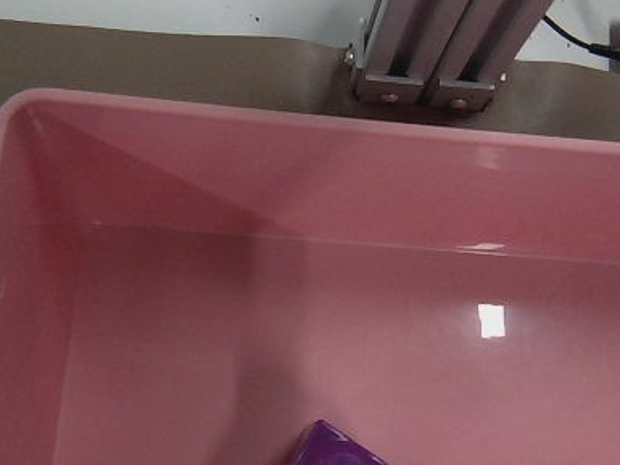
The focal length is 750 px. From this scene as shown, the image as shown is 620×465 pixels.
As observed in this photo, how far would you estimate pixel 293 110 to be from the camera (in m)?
0.356

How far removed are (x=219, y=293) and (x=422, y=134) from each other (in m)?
0.124

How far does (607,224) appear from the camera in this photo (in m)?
0.307

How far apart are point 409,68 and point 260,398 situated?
15.8cm

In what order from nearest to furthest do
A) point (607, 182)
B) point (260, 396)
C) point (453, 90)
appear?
point (607, 182) → point (260, 396) → point (453, 90)

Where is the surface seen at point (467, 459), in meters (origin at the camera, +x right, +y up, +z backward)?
(0.066, -0.095, -0.313)

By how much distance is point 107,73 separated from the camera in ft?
1.165

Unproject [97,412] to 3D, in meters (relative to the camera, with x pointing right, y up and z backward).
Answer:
(-0.086, -0.073, -0.305)

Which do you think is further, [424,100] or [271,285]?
[424,100]

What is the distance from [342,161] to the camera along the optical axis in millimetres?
264

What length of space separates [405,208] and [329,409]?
90 mm

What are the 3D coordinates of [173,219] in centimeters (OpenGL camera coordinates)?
(-5.9, 0.6, -32.4)

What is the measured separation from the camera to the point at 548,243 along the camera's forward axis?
13.06 inches

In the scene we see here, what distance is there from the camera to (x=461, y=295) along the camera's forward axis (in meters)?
0.335

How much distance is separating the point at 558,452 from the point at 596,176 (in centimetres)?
12.4

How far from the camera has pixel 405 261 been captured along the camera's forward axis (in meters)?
0.338

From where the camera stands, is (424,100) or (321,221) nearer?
(321,221)

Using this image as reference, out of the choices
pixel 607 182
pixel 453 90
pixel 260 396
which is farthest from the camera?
pixel 453 90

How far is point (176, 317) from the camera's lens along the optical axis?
32.0 centimetres

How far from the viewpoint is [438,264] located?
339 millimetres

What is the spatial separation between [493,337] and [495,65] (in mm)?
120

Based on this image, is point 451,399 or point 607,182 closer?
point 607,182

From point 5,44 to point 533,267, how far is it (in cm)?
26.9
